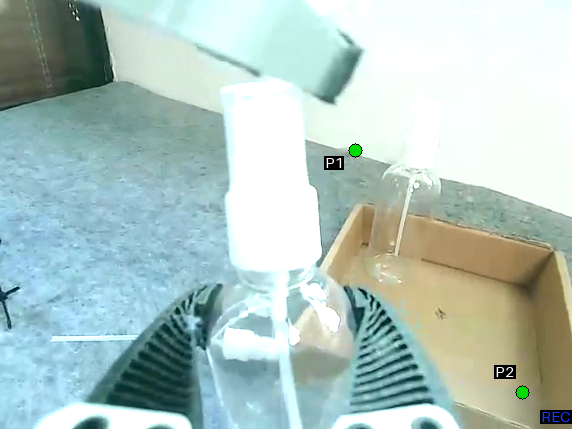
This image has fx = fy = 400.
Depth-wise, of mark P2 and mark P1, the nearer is mark P2.
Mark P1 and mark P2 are 33.4 centimeters apart.
